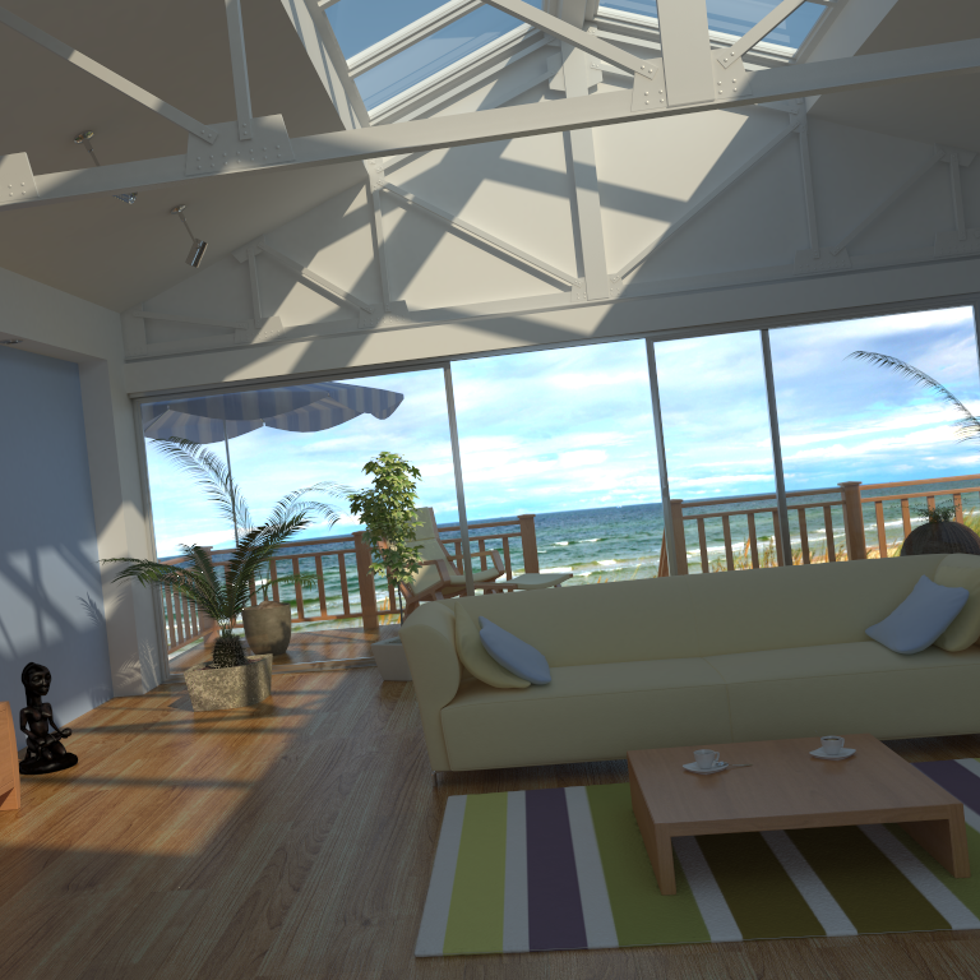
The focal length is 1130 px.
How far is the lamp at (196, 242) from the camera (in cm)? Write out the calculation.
Opposite edges: (179, 204), (198, 267)
Actual size ~ 37.6 cm
Size in the image = sqrt((198 - 179)**2 + (267 - 204)**2) = 66 px
Distance from the camera = focal length * actual size / size in the image = 1130 * 37.6 / 66 = 643.8 cm
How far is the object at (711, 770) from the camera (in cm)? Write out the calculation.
Opposite edges: (684, 769), (728, 767)
Actual size ~ 13.9 cm
Size in the image = sqrt((728 - 684)**2 + (769 - 767)**2) = 44 px
Distance from the camera = focal length * actual size / size in the image = 1130 * 13.9 / 44 = 357.0 cm
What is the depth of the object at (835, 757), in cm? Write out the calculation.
Opposite edges: (809, 752), (855, 753)
Actual size ~ 14.5 cm
Size in the image = sqrt((855 - 809)**2 + (753 - 752)**2) = 46 px
Distance from the camera = focal length * actual size / size in the image = 1130 * 14.5 / 46 = 356.2 cm
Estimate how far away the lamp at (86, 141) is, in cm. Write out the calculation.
Opposite edges: (80, 131), (132, 204)
Actual size ~ 39.3 cm
Size in the image = sqrt((132 - 80)**2 + (204 - 131)**2) = 90 px
Distance from the camera = focal length * actual size / size in the image = 1130 * 39.3 / 90 = 493.4 cm
